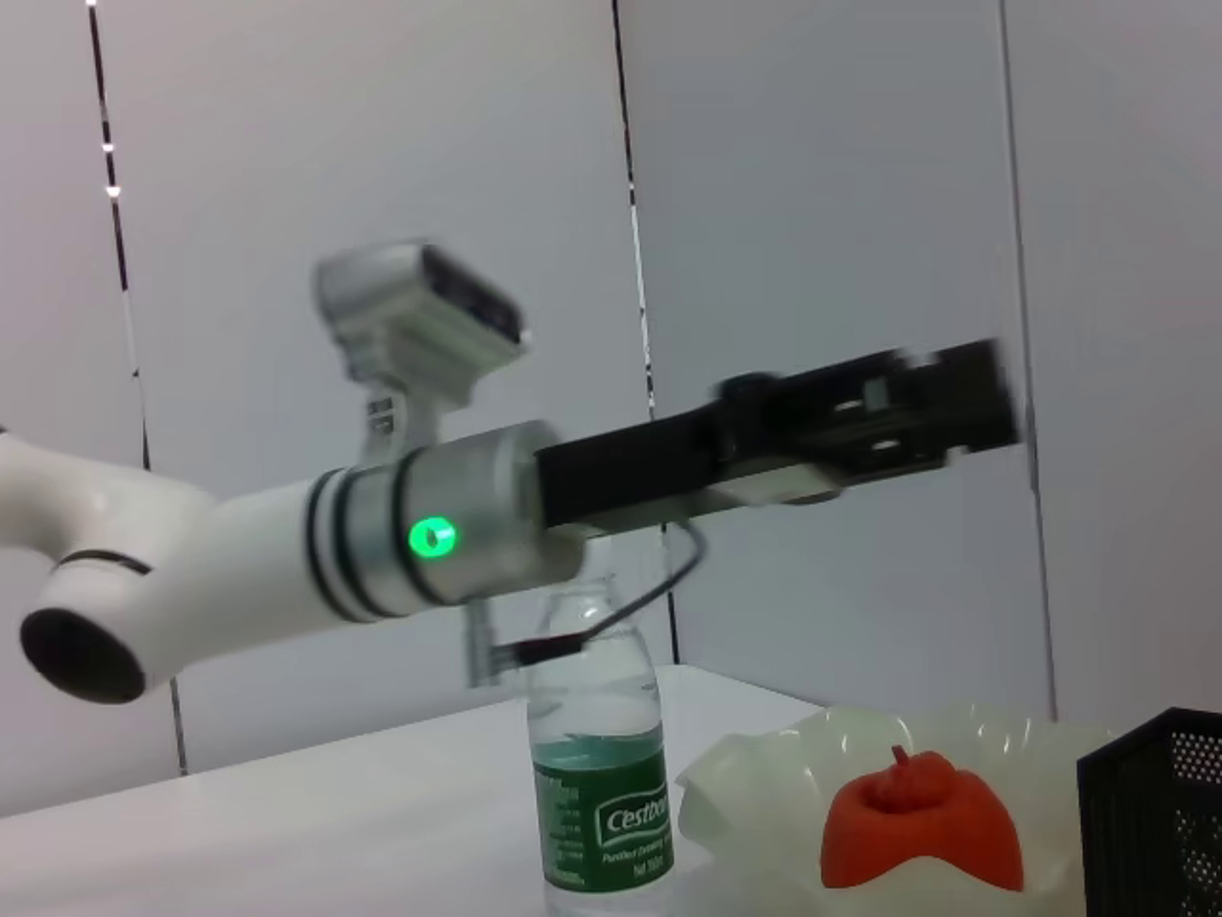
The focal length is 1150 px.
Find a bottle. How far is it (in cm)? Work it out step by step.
Location: (592, 702)
Opposite edges: (535, 778), (662, 767)
Size in pixels = √((662 − 535)² + (778 − 767)²) = 127 px
Physical size ≈ 5.7 cm
Distance from the camera = focal length × physical size ÷ size in pixels = 1150 × 5.7 ÷ 127 = 51.6 cm
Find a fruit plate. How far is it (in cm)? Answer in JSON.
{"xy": [757, 791], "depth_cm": 58.7}
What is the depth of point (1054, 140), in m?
0.620
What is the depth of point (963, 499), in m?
0.708
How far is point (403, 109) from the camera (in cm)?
93.3
